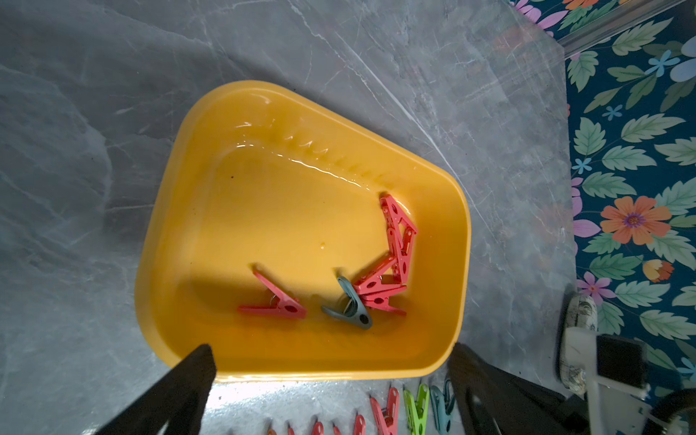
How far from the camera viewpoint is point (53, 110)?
152 millimetres

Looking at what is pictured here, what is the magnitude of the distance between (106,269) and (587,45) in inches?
33.48

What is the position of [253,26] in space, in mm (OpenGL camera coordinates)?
(-73, 159, -215)

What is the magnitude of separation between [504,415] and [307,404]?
0.193m

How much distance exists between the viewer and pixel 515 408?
2.64 inches

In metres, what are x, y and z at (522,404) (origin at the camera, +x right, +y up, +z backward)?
(0.051, -0.048, -0.067)

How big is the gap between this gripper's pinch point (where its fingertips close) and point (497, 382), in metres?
0.054

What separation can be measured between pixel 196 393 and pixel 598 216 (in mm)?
735

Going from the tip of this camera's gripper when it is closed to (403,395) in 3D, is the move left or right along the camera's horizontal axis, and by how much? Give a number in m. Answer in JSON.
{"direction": "right", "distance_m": 0.073}

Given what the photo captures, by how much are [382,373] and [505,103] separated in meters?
0.441

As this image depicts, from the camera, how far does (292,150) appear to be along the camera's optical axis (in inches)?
8.28

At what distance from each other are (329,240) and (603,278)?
0.633m

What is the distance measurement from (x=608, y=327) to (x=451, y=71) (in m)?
0.591

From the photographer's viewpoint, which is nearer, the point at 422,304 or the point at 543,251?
the point at 422,304

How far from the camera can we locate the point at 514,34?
43.3 centimetres

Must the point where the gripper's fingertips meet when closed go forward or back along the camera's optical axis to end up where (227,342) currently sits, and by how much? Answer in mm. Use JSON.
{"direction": "forward", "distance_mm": 65}

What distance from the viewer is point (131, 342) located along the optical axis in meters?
0.164

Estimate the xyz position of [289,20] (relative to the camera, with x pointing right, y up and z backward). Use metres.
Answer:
(-0.045, 0.176, -0.231)

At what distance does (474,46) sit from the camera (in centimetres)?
37.2

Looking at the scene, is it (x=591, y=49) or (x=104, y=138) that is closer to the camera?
(x=104, y=138)

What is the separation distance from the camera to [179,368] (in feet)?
0.246

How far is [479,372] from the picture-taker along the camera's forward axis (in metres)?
0.081

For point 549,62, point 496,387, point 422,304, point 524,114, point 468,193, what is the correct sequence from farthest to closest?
point 549,62, point 524,114, point 468,193, point 422,304, point 496,387

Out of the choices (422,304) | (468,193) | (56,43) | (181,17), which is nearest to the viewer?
(56,43)

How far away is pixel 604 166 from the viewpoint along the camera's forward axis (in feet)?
1.640

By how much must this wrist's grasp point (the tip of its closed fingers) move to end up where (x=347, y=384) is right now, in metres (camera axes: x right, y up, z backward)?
(0.011, -0.100, -0.141)
